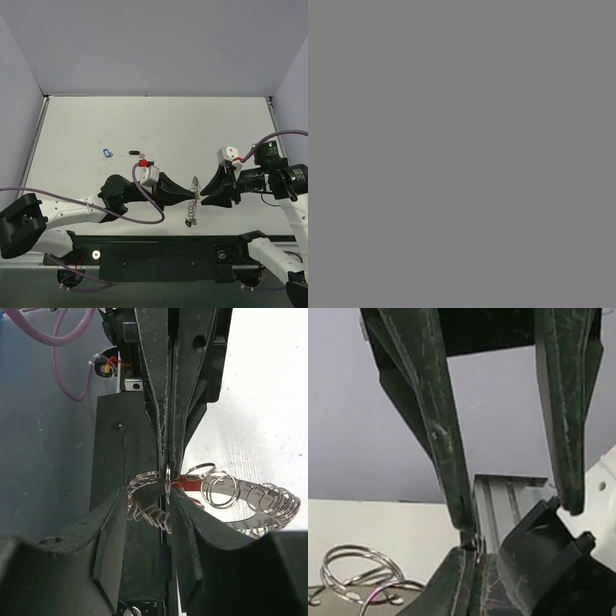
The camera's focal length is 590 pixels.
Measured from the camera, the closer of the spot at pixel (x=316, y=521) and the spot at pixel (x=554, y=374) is the spot at pixel (x=554, y=374).
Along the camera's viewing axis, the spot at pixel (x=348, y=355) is 0.64 m out.
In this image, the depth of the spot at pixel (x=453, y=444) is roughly 0.15 m.
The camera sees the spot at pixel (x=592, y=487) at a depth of 0.39 m.
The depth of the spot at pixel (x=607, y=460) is 0.39 m.
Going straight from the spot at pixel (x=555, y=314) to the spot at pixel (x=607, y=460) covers 0.25 m.
